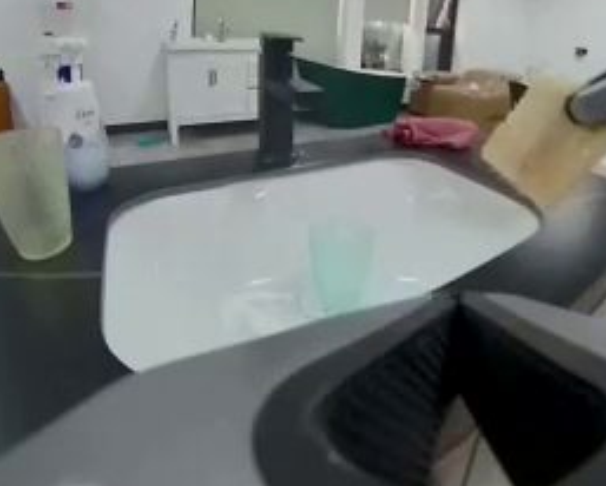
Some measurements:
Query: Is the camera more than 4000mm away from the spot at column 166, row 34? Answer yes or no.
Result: no
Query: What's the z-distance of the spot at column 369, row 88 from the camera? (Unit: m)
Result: Its depth is about 3.222m.
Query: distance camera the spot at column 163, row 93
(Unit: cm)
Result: Roughly 314.5cm.
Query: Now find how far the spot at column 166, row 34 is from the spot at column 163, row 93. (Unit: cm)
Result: Close to 51.3cm.
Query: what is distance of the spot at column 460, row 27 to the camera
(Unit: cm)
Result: 383.7cm or so.
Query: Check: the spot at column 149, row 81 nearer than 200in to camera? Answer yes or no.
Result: yes
